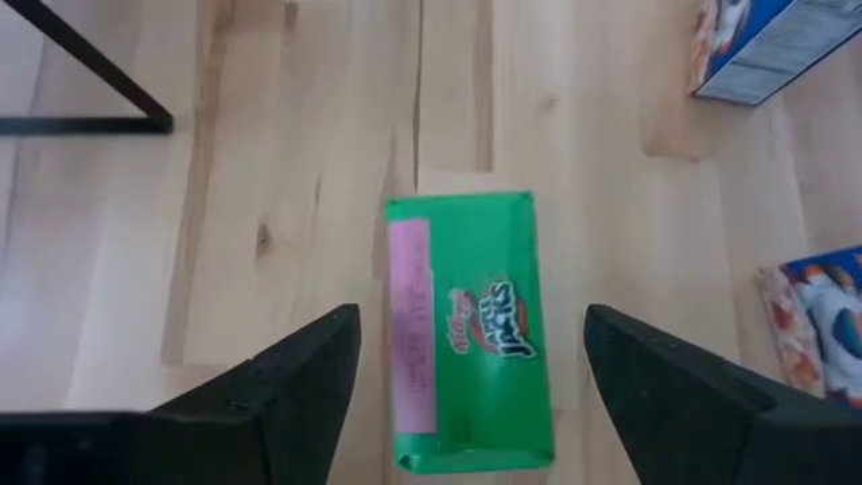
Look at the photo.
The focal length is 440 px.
[request] Which side of centre would the blue cereal box at 761,38 appear on in a copy of this photo wrongly mirrored left-to-right once, left or right?
[A] right
[B] left
[reply] B
[request] Suppose a robot drags the blue cereal box at 761,38 a little to the right. Relative to the image, is that toward the centre or away from the centre?
[A] toward the centre
[B] away from the centre
[reply] B
